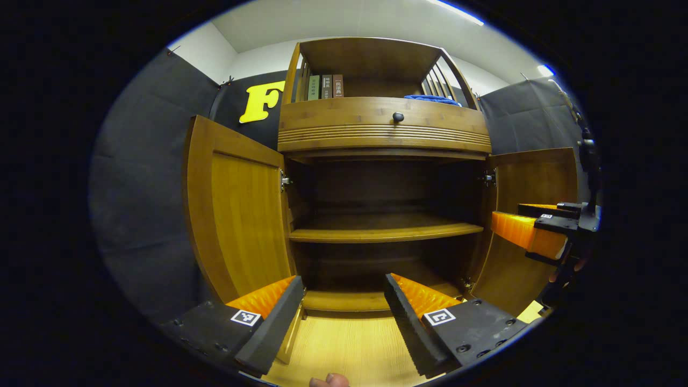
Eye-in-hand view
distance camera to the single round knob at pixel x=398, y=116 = 13.3 in.
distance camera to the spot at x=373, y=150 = 14.9 in.
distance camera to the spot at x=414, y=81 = 26.7 in.
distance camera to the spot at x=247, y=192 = 9.1 in.
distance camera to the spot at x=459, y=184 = 19.8 in.
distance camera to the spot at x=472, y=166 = 16.3 in.
